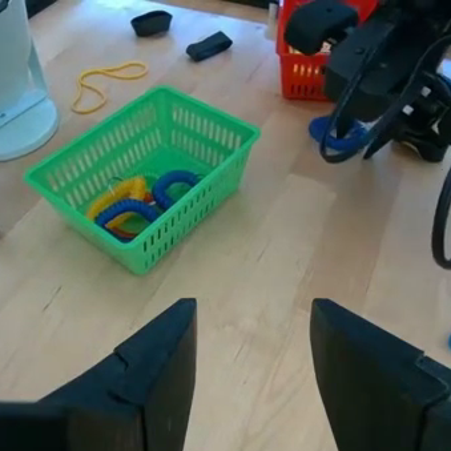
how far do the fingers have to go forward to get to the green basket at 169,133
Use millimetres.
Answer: Roughly 317 millimetres
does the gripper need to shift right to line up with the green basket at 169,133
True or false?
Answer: False
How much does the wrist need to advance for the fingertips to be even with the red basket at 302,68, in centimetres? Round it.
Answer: Roughly 37 centimetres
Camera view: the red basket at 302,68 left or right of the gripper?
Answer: Right
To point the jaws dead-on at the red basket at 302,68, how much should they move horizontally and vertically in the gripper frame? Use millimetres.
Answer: Right 79 millimetres / up 74 millimetres
